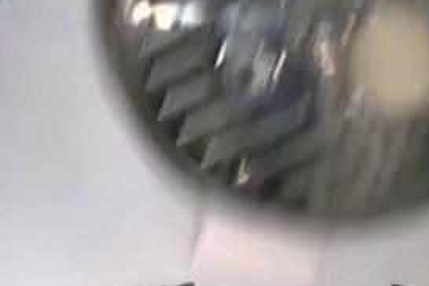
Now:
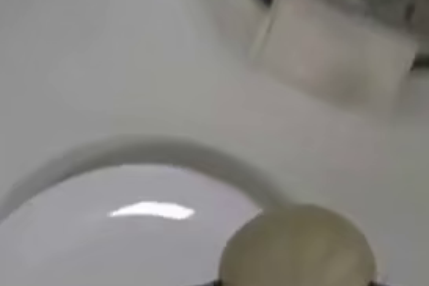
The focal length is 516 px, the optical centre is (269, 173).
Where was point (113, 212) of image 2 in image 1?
out of view
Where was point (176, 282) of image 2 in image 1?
out of view
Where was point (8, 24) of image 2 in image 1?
out of view
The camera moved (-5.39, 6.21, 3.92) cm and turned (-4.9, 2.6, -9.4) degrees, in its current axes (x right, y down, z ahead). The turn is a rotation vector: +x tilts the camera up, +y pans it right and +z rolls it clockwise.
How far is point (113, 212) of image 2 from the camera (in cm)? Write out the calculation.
Same point in image 1: out of view, so can't triangulate
Depth by eye ≈ 43.5 cm
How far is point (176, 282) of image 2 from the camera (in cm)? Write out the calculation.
Same point in image 1: out of view, so can't triangulate
Depth by eye ≈ 45.3 cm
